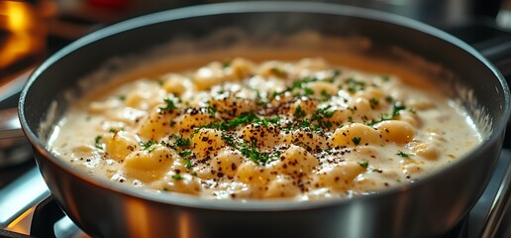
Query: How much length does the creamy sauce have? Tell me briefly.
Result: Best guess, 225 mm.
Query: how far away is the creamy sauce from the camera in this shot
Tell me briefly.
Result: It's roughly 484 mm from the lens.
